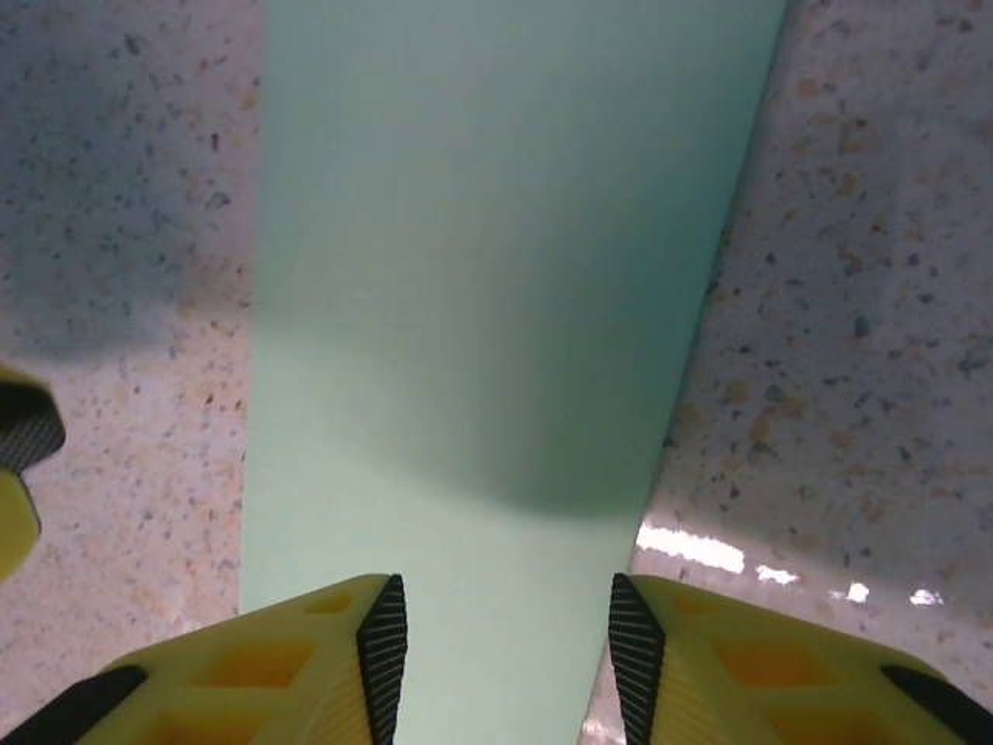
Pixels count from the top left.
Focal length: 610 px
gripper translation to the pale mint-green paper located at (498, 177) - left by 0.2 centimeters, up by 5.7 centimeters and forward by 4.3 centimeters
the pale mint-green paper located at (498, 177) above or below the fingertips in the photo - above
